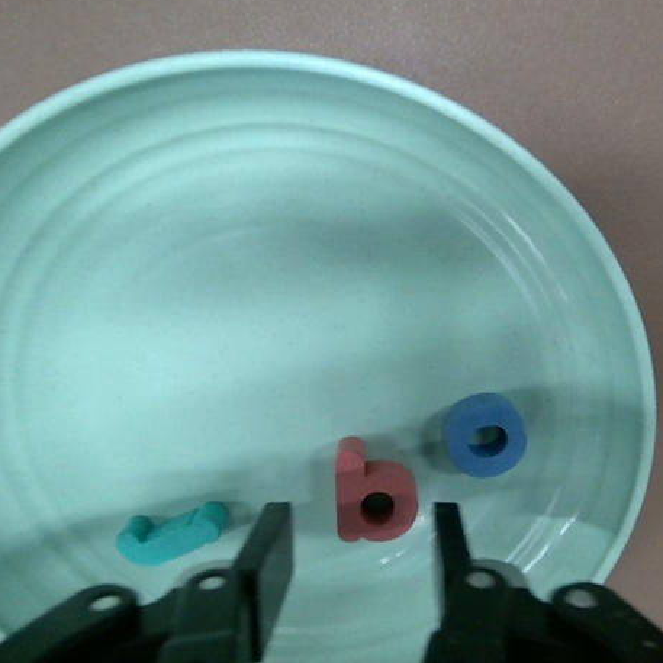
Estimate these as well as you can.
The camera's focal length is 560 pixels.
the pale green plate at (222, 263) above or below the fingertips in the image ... above
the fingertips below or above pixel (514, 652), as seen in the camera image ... above
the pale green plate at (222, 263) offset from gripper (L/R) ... left by 3.7 centimetres
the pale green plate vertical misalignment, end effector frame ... up by 7.9 centimetres
